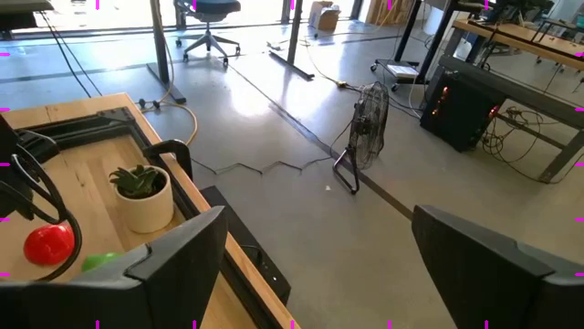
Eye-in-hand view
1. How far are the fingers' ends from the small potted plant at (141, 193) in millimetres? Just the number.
395
